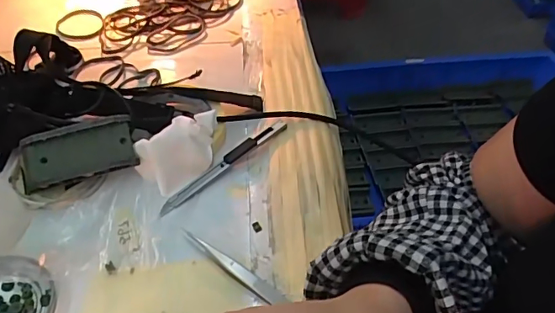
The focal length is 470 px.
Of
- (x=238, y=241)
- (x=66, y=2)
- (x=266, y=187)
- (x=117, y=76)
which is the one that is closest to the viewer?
(x=238, y=241)

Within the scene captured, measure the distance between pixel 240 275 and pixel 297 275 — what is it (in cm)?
4.1

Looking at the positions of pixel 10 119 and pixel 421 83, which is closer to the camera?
pixel 10 119

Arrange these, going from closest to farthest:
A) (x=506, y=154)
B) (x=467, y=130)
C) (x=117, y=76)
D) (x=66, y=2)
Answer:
(x=506, y=154) → (x=117, y=76) → (x=66, y=2) → (x=467, y=130)

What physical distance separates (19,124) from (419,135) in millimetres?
659

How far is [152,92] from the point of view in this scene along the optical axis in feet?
1.460

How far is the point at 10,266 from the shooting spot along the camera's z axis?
1.127ft

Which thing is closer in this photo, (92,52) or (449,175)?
(449,175)

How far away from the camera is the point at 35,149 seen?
0.387m

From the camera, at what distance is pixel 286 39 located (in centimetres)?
55.7

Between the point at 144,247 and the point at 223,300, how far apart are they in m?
0.072

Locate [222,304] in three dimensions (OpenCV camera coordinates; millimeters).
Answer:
(-39, 106, 337)

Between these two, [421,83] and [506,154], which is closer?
[506,154]

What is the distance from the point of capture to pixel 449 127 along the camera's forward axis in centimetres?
86.9

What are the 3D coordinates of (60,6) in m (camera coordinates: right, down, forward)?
(-0.312, -0.215, 0.677)

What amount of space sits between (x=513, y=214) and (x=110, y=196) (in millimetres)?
302

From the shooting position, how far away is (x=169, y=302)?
1.096 feet

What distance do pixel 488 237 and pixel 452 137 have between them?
1.827 ft

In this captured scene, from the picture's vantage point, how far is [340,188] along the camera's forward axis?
406 mm

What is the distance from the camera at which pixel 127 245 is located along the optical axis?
35.5 cm

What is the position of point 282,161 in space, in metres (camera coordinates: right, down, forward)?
(0.004, 0.005, 0.413)

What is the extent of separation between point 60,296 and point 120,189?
95mm

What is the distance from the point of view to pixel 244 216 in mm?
381
